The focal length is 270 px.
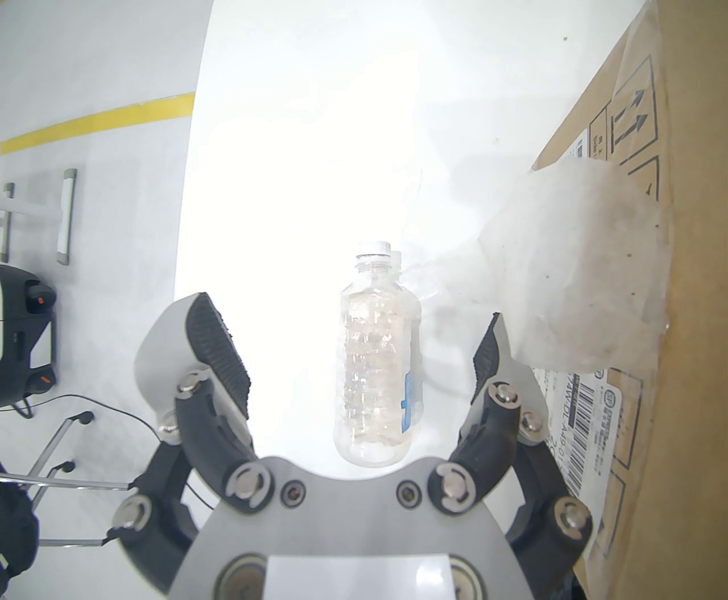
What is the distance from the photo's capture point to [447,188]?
0.795ft

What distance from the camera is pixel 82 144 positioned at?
1.17 meters

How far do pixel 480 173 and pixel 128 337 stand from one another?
142.3 centimetres

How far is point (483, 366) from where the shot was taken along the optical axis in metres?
0.10

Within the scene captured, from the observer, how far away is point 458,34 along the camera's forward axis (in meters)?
0.23

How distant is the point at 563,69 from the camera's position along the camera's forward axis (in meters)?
0.21

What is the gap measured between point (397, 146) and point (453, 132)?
5.1 centimetres

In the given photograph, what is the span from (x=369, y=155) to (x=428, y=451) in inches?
11.30

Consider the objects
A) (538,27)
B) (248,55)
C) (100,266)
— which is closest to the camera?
(538,27)

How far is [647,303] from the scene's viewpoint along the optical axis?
7.6 centimetres

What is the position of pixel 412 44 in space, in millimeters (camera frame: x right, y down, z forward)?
(56, -247, 245)

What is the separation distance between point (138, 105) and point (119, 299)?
0.84 metres

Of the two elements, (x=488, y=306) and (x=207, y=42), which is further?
(x=207, y=42)

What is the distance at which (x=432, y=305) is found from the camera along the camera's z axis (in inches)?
9.75

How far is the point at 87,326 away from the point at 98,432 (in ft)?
1.66

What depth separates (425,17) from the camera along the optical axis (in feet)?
0.79

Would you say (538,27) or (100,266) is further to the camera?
(100,266)

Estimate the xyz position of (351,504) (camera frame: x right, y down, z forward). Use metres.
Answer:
(-0.001, 0.043, 0.056)

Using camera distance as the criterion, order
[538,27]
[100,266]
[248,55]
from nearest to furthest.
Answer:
[538,27], [248,55], [100,266]

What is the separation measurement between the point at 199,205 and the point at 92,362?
4.574ft

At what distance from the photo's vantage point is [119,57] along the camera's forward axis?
3.702 feet

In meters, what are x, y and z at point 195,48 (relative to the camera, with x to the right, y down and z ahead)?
(-0.649, -1.038, 1.023)

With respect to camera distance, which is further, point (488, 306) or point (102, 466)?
point (102, 466)
